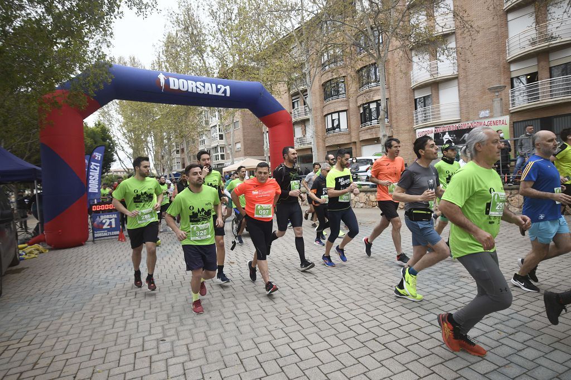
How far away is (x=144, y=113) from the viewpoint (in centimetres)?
3050

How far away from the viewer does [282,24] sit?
18109mm

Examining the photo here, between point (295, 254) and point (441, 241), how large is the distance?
3.55 m

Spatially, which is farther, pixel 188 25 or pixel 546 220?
pixel 188 25

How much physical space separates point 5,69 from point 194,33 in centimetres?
1891

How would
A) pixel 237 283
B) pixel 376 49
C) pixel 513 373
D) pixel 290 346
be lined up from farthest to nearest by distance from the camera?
pixel 376 49
pixel 237 283
pixel 290 346
pixel 513 373

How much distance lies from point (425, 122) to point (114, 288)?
1020 inches

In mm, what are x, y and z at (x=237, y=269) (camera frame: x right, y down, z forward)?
(-889, 1481, 6242)

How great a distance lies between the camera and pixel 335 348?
315 centimetres

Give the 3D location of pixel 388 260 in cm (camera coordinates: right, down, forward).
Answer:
(189, 130, 616)

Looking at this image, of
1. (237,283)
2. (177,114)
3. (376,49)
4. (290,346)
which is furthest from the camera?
(177,114)

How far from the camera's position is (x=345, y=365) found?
286 centimetres

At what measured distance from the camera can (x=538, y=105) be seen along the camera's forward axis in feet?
67.0

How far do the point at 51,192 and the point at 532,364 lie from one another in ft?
33.4

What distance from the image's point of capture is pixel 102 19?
6742 millimetres

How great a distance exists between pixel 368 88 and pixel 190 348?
29.3 m

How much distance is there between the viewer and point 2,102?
7.50 m

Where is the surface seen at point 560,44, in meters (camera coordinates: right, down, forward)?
(16.07, -8.48, 19.56)

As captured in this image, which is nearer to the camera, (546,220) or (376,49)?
(546,220)

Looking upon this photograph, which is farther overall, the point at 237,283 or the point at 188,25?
the point at 188,25

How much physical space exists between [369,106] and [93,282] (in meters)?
29.2

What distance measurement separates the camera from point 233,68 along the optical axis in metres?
20.6

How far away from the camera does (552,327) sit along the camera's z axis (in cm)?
329
